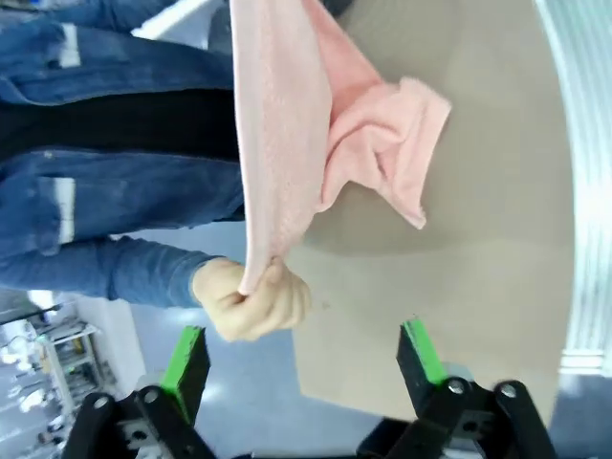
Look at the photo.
**Is point 316,224 or is point 32,423 the farther one from the camera?**
point 32,423

**Is point 55,93 or is point 33,339 the farther one from the camera?**
point 33,339

**Is point 383,303 or is point 22,273 the farther one from the camera?**
point 383,303

